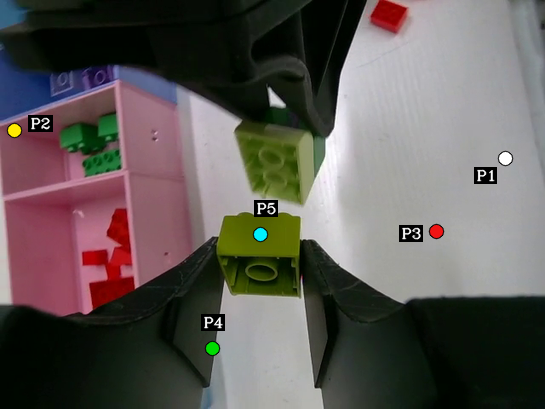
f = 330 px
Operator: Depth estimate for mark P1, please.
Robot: 231 millimeters.
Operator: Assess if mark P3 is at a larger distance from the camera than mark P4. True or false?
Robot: True.
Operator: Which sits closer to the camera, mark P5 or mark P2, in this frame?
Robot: Mark P5.
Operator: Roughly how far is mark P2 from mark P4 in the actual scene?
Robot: 353 millimeters.
